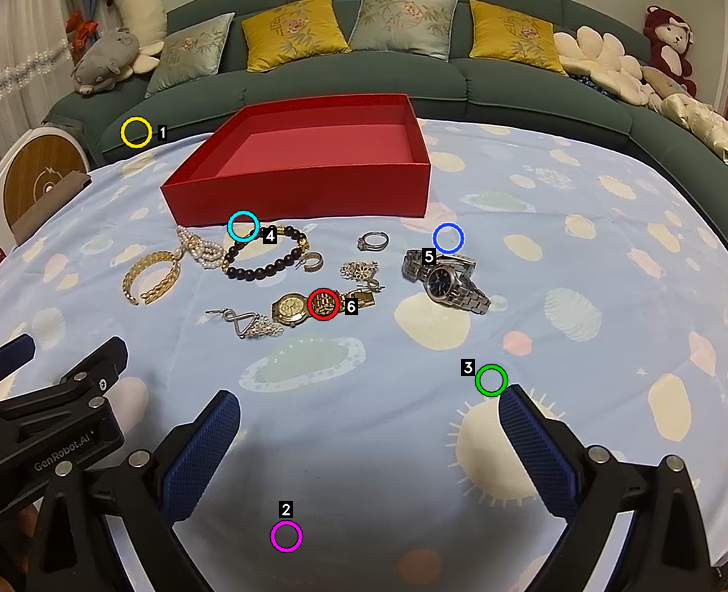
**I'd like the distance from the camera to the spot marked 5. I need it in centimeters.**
24.2

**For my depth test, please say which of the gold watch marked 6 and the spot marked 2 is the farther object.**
gold watch marked 6

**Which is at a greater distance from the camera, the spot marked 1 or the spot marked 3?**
spot marked 1

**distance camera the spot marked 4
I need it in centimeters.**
26.2

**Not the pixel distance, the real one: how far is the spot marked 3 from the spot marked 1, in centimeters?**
132.1

